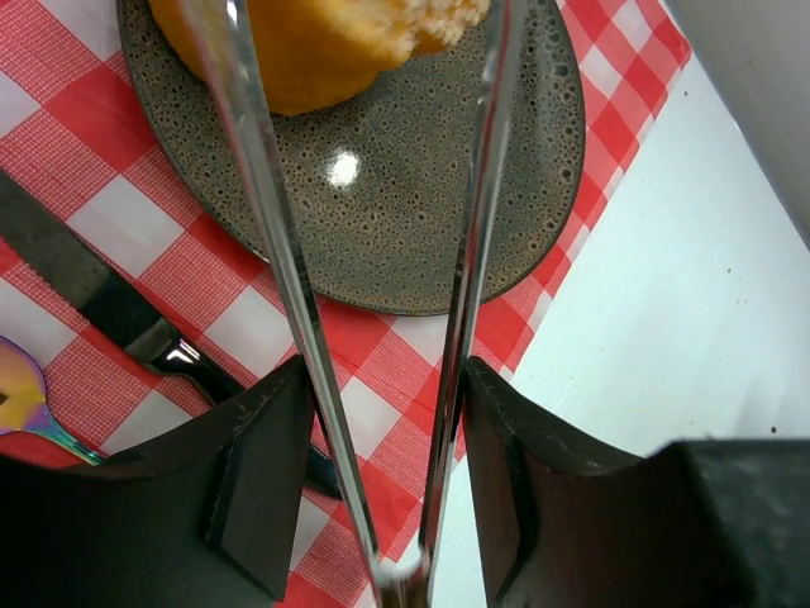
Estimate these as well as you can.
Q: Considering only horizontal position, should the spoon seen at (23, 404) be moved right or left to be centred in the frame?
A: right
Q: can you tell me if the spoon seen at (23, 404) is down or up from the knife seen at (46, 243) in the picture?
A: down
Q: To bring the plate seen at (375, 165) to the spoon seen at (23, 404), is the motion to the right or to the left in the image?
A: left
Q: Is it true that advancing the gripper 11 in would make its fingertips overshoot the plate seen at (375, 165)? True or false?
A: True.
Q: As the picture shows it, must the knife seen at (46, 243) be moved right or left so that it lines up with the unmoving gripper?
A: right
Q: Relative to the photo, should the plate seen at (375, 165) be pushed down or up so it arrives at the spoon seen at (23, 404)?
A: down
